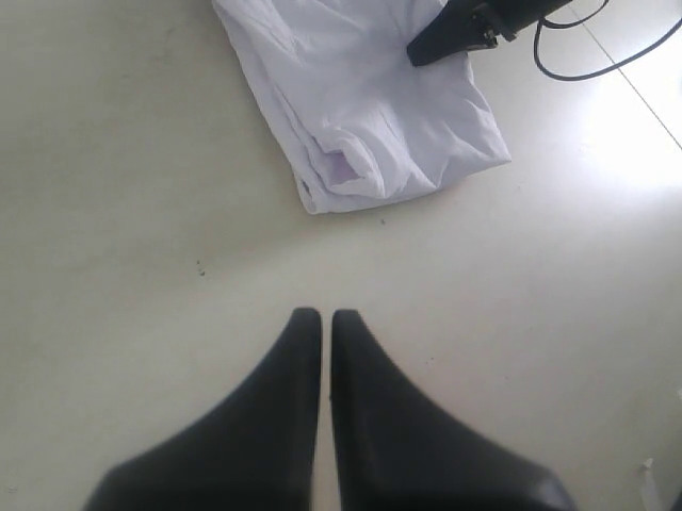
Depth comparison between pixel <75, 259> and pixel <296, 211>: which is farther? Use a full sentence.
Answer: Seen from the camera, of pixel <75, 259> and pixel <296, 211> the further one is pixel <296, 211>.
Find the depth of the shirt near <362, 106>. Measure in centimetres. Use a full sentence.
Answer: Seen from the camera, the shirt near <362, 106> lies at a depth of 46.1 cm.
Could you estimate how far pixel <305, 152> is from the camera in centimetres? Use a full sentence.
Answer: Measured from the camera, pixel <305, 152> is 43.9 cm away.
Of the two, pixel <259, 442> and pixel <231, 69>, which one is farther back? Use a full sentence.
Answer: Comparing how far pixel <259, 442> and pixel <231, 69> are from the camera, the farther is pixel <231, 69>.
In terms of distance to the camera, which is greater: pixel <306, 32> or pixel <326, 471>? Use a full sentence.
Answer: Between pixel <306, 32> and pixel <326, 471>, the more distant from the lens is pixel <306, 32>.
Pixel <326, 471> from the shirt near <362, 106>, distance in centimetres? Use a full sentence.
Answer: The distance from pixel <326, 471> to the shirt near <362, 106> is 29.2 cm.
